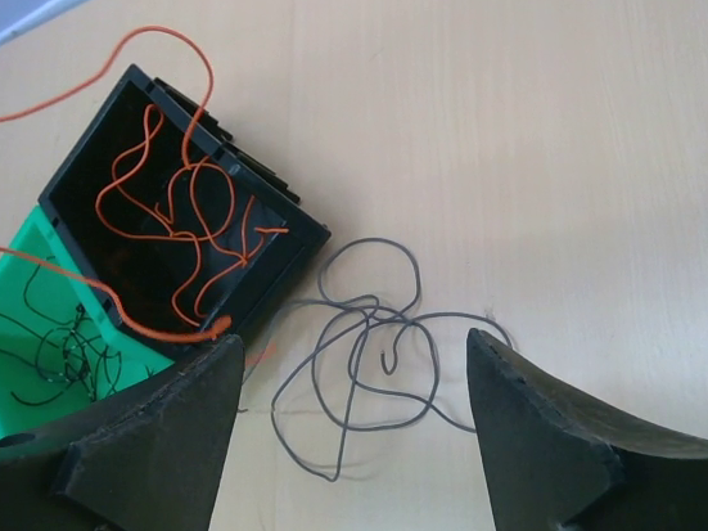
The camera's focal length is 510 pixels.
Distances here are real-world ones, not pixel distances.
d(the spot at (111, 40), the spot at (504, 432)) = 22.1 inches
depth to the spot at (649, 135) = 10.1 inches
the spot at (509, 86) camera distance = 11.9 inches
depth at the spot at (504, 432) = 4.2 inches
